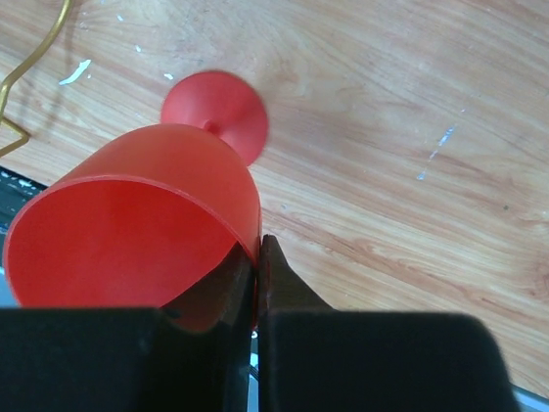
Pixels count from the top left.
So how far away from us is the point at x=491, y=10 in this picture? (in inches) 8.2
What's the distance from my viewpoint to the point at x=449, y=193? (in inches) 10.6
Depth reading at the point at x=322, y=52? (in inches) 9.3
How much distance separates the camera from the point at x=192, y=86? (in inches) 10.0
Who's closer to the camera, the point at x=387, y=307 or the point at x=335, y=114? point at x=335, y=114
